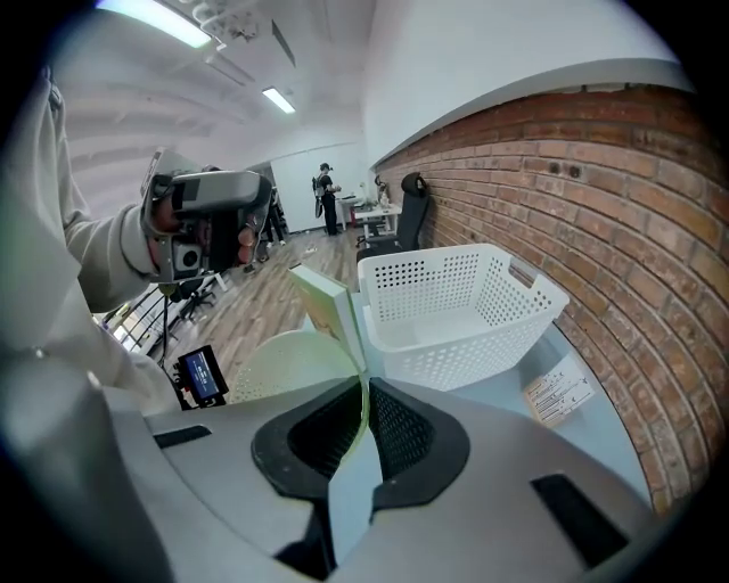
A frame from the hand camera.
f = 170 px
Input: Can you tell how far the spot at pixel (245, 297) is from the camera?
A. 4.72m B. 2.25m C. 0.51m D. 1.07m
Output: B. 2.25m
Input: The spot at pixel (297, 222) is how far from the camera?
A. 0.93m B. 2.58m C. 4.30m D. 1.54m
Output: C. 4.30m
Input: So is the spot at pixel (473, 212) further from the camera than 0.36m, would you say?
A. Yes B. No
Output: A. Yes
Input: Please determine how far apart the spot at pixel (384, 182) and the spot at pixel (297, 222) are.
A. 2.66m B. 5.21m C. 1.36m D. 10.21m
Output: A. 2.66m
Input: Has the spot at pixel (499, 338) got more than 0.1m of space between it and the camera?
A. Yes B. No
Output: A. Yes
